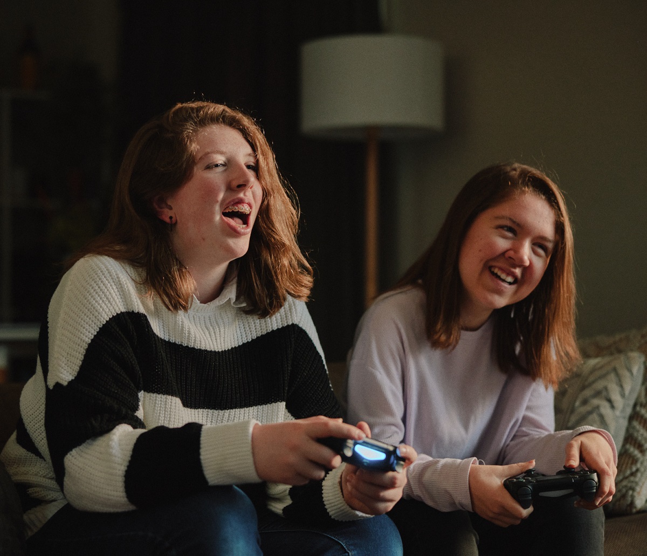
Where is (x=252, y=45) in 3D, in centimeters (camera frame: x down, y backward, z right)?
(-101, -338, -31)

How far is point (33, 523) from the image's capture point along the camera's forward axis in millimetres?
1165

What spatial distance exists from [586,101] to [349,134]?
0.94 meters

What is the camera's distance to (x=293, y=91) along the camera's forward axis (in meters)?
3.38

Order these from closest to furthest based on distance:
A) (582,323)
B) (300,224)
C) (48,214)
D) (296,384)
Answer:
1. (296,384)
2. (582,323)
3. (300,224)
4. (48,214)

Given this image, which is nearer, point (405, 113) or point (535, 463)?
point (535, 463)

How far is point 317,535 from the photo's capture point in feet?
3.98

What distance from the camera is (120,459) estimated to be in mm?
1039

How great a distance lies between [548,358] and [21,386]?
1.04 m

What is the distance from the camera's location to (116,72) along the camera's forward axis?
4.45m

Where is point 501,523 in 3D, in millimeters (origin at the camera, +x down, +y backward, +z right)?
(397, -1260, 288)

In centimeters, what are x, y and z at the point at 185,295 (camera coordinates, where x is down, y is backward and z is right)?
(3, -127, -22)

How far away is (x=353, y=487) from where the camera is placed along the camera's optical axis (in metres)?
1.18

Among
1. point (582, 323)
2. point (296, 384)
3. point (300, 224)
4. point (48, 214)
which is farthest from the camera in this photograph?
point (48, 214)

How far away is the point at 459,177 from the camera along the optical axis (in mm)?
2900

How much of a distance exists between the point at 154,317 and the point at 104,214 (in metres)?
2.91

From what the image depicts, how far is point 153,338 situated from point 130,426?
6.2 inches

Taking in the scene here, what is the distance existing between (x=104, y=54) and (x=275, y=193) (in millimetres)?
3795

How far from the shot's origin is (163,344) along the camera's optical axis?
1.22 metres

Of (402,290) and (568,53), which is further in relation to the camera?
(568,53)

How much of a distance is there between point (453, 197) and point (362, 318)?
1441 mm

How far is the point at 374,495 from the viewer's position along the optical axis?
114cm

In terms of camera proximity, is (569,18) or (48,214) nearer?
(569,18)
